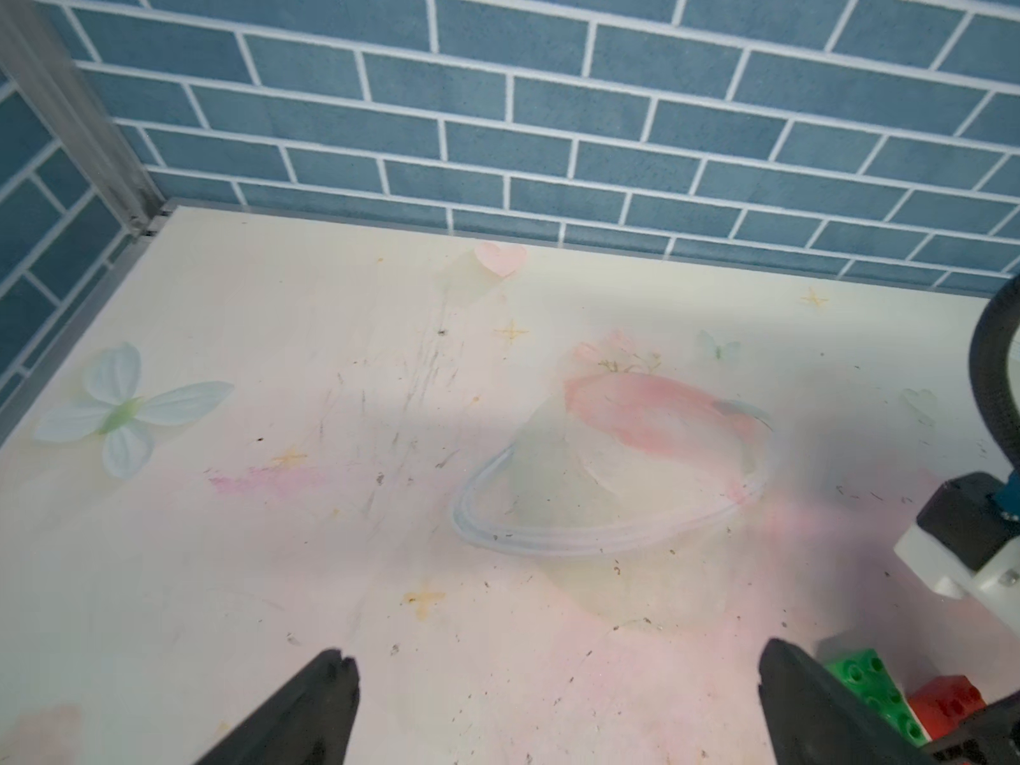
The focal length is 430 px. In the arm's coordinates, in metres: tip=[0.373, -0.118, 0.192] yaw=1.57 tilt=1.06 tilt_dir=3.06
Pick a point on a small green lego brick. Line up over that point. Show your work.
Small green lego brick: at (861, 673)
Spot straight below the gripper: (510, 690)
Gap right in the picture ≈ 0.204 m
Gap up in the picture ≈ 0.007 m
Picture right, in the arm's axes = (cos(yaw), sin(yaw)) = (cos(1.57), sin(1.57)) = (0.001, 1.000)
Picture up, in the arm's axes = (-sin(yaw), cos(yaw)) = (-1.000, 0.001)
Move = gap right × picture right + gap up × picture up = 0.204 × (0.001, 1.000) + 0.007 × (-1.000, 0.001) = (-0.007, 0.204) m
New position = tip + move = (0.373, -0.118) + (-0.007, 0.204) = (0.366, 0.086) m
Distance to move = √((-0.007)² + 0.204²) = 0.204 m
Already lined up (within 0.02 m)? 0.204 ≥ 0.02, so no
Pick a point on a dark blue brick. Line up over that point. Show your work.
Dark blue brick: at (785, 83)
Spot straight below the gripper: (510, 690)
Gap right in the picture ≈ 0.191 m
Gap up in the picture ≈ 0.388 m
Picture right, in the arm's axes = (cos(yaw), sin(yaw)) = (cos(1.57), sin(1.57)) = (0.001, 1.000)
Picture up, in the arm's axes = (-sin(yaw), cos(yaw)) = (-1.000, 0.001)
Move = gap right × picture right + gap up × picture up = 0.191 × (0.001, 1.000) + 0.388 × (-1.000, 0.001) = (-0.388, 0.191) m
New position = tip + move = (0.373, -0.118) + (-0.388, 0.191) = (-0.015, 0.073) m
Distance to move = √((-0.388)² + 0.191²) = 0.432 m
Already lined up (within 0.02 m)? 0.432 ≥ 0.02, so no
